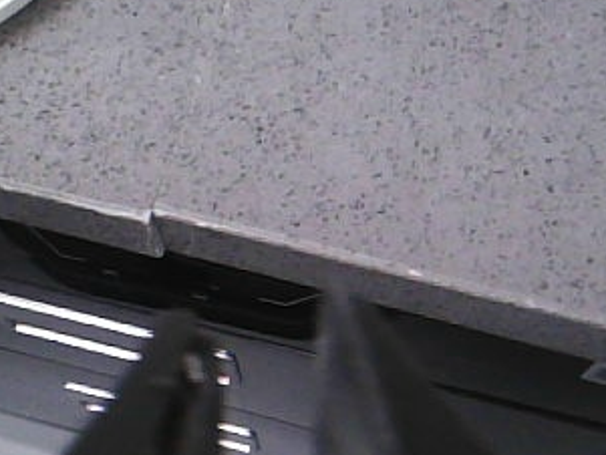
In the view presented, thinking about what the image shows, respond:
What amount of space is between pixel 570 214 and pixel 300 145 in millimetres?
98

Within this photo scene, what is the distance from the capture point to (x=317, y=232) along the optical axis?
1.163ft

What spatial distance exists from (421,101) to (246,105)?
0.066 m

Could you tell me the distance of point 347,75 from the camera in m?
0.378

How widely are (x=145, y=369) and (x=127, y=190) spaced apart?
0.269 m

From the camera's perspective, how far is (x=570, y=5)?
0.390m

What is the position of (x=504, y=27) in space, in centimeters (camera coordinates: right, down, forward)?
(7.9, -7.8, 38.6)

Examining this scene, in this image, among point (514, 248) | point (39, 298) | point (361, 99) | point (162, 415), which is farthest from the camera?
point (39, 298)

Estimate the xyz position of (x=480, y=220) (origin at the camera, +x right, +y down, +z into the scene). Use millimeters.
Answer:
(62, -3, 356)

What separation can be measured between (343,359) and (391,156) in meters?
0.269

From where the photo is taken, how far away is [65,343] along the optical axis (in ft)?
2.317

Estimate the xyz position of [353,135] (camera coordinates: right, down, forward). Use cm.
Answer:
(1.9, -3.4, 36.9)

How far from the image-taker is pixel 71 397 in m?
0.932

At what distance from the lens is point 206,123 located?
37.1 cm

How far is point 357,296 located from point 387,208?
40mm

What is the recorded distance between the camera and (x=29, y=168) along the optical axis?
1.193ft

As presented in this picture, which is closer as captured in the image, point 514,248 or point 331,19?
point 514,248

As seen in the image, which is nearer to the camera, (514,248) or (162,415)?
(162,415)

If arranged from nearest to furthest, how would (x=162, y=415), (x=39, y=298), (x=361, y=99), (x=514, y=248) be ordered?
1. (x=162, y=415)
2. (x=514, y=248)
3. (x=361, y=99)
4. (x=39, y=298)

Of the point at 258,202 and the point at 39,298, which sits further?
the point at 39,298

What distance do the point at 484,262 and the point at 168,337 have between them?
0.257 metres

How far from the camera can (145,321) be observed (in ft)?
1.918

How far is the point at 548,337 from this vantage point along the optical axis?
362 millimetres
